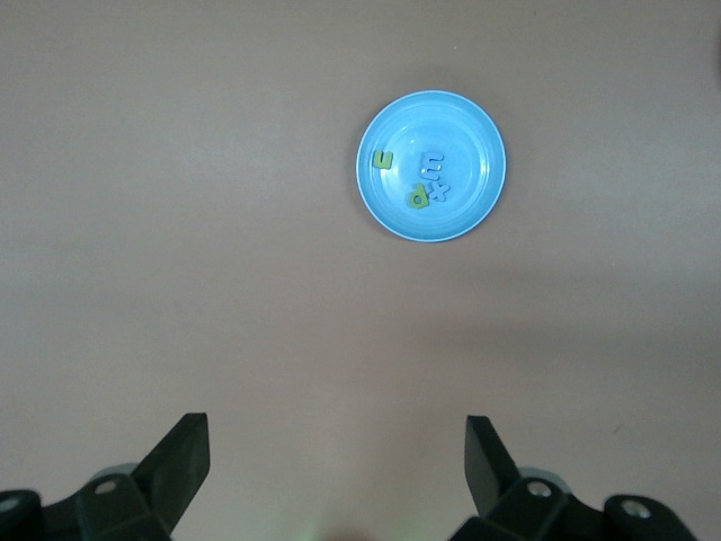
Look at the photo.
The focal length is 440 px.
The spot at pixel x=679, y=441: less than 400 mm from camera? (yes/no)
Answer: no
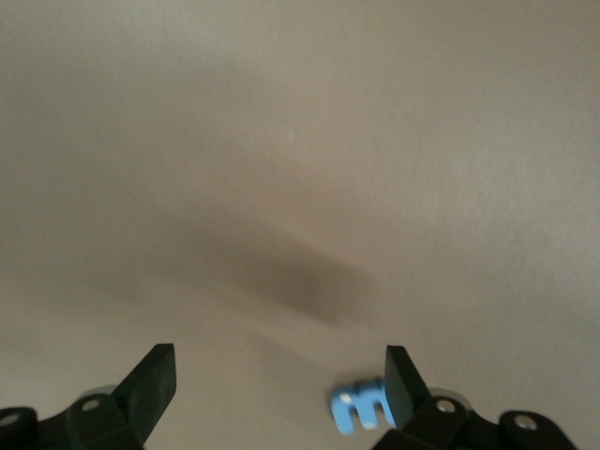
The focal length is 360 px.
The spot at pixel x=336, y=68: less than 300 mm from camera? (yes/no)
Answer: yes
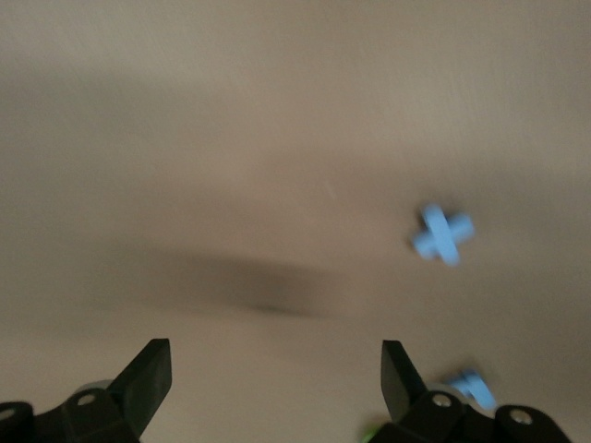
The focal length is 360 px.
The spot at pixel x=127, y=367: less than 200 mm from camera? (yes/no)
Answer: yes
